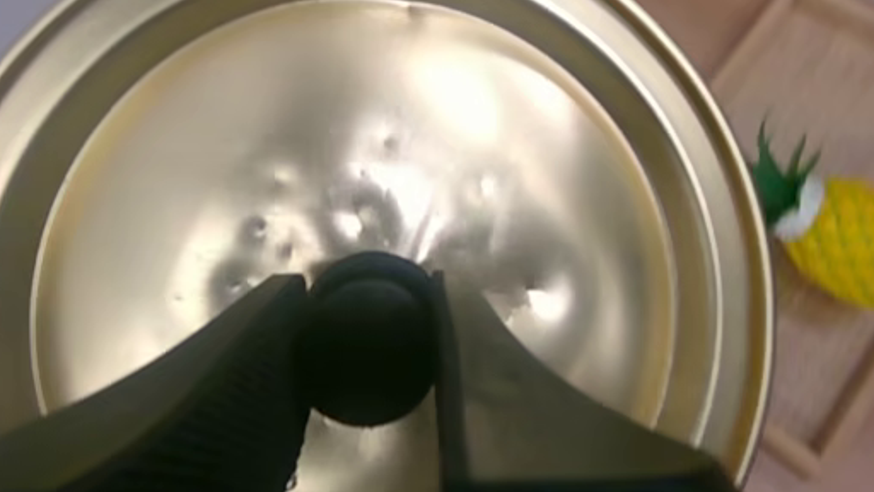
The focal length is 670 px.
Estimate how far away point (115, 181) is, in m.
0.149
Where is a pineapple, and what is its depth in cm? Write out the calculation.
Position in the image: (857, 241)
Opposite edges: (801, 272), (856, 180)
Size in the image = sqrt((856 - 801)**2 + (272 - 180)**2) = 107 px
Actual size ~ 5.4 cm
Distance from the camera = focal length * actual size / size in the image = 670 * 5.4 / 107 = 33.8 cm
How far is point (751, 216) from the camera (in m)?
0.147
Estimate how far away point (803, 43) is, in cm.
42.4
